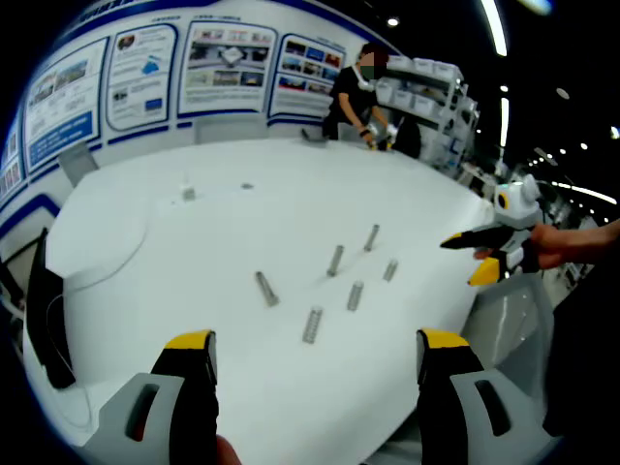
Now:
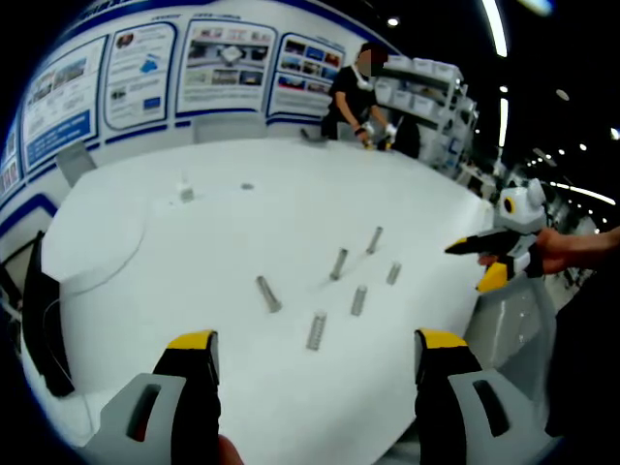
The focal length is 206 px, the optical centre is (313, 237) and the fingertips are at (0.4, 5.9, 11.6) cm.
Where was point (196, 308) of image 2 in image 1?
[195, 304]
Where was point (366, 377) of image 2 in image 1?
[362, 371]
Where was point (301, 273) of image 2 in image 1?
[299, 269]
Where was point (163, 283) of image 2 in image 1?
[163, 280]
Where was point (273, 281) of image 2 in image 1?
[271, 276]
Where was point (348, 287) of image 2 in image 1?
[344, 283]
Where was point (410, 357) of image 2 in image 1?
[410, 356]
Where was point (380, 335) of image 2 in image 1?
[376, 330]
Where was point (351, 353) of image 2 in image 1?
[347, 347]
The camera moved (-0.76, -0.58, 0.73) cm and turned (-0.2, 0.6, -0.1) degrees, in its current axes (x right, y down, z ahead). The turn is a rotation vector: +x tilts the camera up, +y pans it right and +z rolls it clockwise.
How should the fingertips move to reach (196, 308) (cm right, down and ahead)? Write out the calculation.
Match in image 1: (195, 304)
Lens distortion: too large to triangulate
Depth by eye ≈ 23.5 cm
Right of the camera ≈ -15.9 cm
Down from the camera ≈ 9.7 cm
Offset = (right, down, depth) − fingertips = (-15.9, 9.7, 23.5) − (0.4, 5.9, 11.6) = (-16.3, 3.8, 11.9) cm
Between the fingers? no
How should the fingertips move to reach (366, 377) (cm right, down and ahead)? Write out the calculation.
Match in image 1: (362, 371)
Lens distortion: too large to triangulate
Depth by eye ≈ 20.5 cm
Right of the camera ≈ 6.6 cm
Down from the camera ≈ 17.3 cm
Offset = (right, down, depth) − fingertips = (6.6, 17.3, 20.5) − (0.4, 5.9, 11.6) = (6.2, 11.4, 8.9) cm
Between the fingers? no
